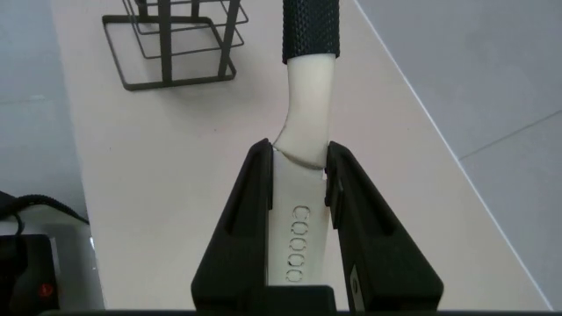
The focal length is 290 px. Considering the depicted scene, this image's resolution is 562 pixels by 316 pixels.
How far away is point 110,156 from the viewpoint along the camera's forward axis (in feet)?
0.97

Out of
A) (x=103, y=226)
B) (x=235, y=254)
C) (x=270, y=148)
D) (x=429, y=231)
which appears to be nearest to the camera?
(x=235, y=254)

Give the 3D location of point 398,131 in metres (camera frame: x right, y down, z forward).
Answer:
(0.183, -0.041, 0.439)

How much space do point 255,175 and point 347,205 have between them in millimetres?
33

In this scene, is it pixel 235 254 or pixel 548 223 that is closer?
pixel 235 254

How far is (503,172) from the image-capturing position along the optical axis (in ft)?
1.54

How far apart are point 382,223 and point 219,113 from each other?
0.982 ft

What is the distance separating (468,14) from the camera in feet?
1.57

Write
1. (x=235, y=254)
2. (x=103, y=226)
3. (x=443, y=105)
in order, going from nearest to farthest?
(x=235, y=254), (x=103, y=226), (x=443, y=105)

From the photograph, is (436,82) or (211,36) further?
(436,82)

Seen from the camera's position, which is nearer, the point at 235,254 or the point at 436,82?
the point at 235,254

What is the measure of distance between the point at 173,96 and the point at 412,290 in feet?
1.11

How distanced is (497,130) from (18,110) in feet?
4.72

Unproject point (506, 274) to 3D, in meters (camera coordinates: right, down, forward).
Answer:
(0.311, 0.158, 0.389)

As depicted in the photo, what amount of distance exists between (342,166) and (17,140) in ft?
4.27

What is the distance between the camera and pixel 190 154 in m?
0.32

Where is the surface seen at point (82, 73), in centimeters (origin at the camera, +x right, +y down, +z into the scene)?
(-22.1, -9.6, 32.3)

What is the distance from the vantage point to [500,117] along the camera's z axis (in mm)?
468

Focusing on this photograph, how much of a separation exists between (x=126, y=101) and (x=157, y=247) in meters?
0.17

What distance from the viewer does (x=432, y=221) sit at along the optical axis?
15.27 inches

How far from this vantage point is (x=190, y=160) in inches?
12.61

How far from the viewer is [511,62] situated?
1.440ft

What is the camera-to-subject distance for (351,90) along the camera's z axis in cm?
44.4
